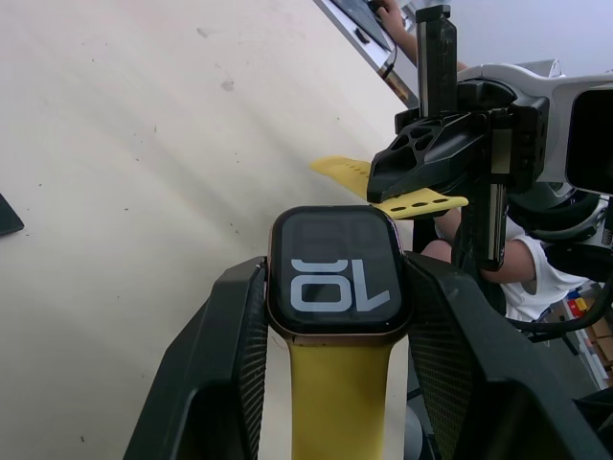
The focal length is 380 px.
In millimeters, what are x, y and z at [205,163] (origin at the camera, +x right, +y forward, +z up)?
(-56, 214, 37)

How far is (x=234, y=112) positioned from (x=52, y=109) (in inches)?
4.66

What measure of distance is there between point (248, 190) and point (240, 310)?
16.1 cm

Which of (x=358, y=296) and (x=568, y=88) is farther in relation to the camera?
(x=568, y=88)

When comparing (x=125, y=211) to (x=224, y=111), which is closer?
(x=125, y=211)

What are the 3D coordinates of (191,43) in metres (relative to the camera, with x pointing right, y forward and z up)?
(-0.081, 0.270, 0.133)

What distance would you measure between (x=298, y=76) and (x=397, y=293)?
335mm

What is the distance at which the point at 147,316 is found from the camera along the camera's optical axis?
0.15 metres

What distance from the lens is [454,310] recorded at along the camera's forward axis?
2.61 inches

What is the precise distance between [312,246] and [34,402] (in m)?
0.09

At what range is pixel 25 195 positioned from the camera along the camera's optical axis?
0.454 ft

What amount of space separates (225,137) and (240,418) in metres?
0.20

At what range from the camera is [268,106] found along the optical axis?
0.30 m

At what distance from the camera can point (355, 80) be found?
1.649 ft

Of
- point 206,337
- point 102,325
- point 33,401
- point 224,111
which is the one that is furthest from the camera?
point 224,111

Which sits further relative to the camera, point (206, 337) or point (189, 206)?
point (189, 206)

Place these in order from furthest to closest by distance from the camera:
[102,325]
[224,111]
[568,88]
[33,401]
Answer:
[224,111]
[568,88]
[102,325]
[33,401]

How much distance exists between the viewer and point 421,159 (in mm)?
131

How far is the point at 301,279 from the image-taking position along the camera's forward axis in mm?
90

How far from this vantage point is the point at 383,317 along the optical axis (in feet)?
0.27

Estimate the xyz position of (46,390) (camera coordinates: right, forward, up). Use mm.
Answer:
(-78, 113, -49)

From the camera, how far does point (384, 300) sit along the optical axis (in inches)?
3.37

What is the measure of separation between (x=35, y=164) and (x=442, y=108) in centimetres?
17.2
